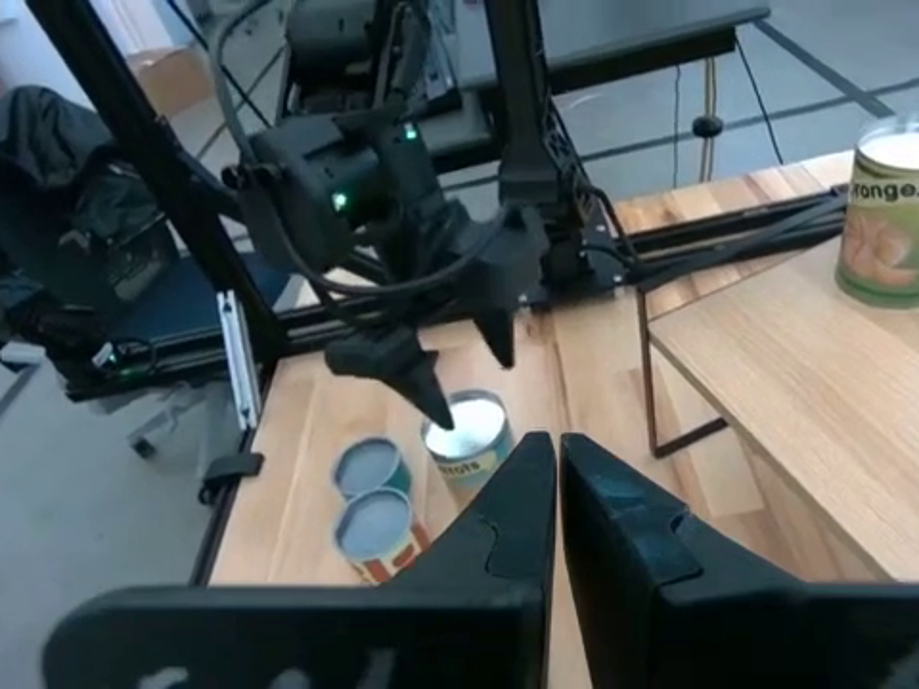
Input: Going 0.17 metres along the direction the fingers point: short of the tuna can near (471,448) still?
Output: Yes.
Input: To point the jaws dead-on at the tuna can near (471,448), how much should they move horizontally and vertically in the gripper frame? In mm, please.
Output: left by 32 / down by 174
